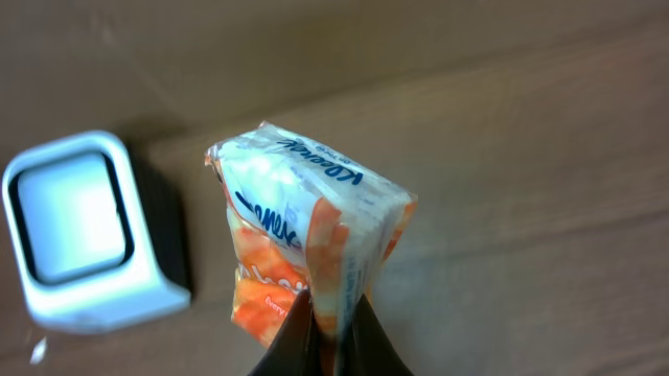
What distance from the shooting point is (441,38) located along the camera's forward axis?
0.299m

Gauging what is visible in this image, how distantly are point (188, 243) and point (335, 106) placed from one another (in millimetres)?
178

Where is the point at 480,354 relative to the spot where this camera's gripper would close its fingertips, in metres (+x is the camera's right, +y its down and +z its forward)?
(0.101, 0.080, 0.134)

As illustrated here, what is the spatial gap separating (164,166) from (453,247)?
10.37 inches

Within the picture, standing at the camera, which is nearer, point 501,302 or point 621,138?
point 501,302

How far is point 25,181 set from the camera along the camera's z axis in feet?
0.729

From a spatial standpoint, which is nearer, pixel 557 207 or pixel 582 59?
pixel 557 207

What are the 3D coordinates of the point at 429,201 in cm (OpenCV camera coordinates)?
(7.9, 1.2, 27.3)

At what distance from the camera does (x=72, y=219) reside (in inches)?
8.63

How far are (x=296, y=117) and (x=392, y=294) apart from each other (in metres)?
0.177

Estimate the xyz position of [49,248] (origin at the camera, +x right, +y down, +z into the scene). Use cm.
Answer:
(-18.4, 4.0, 21.9)

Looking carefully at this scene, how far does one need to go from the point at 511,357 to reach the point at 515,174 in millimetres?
136

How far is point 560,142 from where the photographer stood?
27.7 centimetres

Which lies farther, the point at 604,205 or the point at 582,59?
the point at 582,59

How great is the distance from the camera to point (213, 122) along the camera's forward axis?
31.5cm

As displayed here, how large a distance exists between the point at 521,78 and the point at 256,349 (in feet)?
1.045

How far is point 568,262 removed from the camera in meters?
0.243

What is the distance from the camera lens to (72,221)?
21.9cm

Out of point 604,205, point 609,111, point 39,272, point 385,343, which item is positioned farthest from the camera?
point 609,111

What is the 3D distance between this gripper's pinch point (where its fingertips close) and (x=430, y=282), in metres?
0.175

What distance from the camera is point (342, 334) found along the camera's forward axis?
7.8cm

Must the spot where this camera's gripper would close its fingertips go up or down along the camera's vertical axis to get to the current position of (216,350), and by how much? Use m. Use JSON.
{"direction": "down", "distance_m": 0.087}

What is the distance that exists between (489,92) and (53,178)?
34.5 centimetres

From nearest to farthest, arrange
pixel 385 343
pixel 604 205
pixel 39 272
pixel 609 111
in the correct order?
pixel 385 343, pixel 39 272, pixel 604 205, pixel 609 111

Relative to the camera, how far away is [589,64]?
0.301m

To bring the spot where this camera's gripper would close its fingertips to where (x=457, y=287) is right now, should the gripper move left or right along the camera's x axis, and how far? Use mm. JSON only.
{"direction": "right", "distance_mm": 92}

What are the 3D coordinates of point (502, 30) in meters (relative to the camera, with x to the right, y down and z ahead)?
(0.156, -0.142, 0.307)
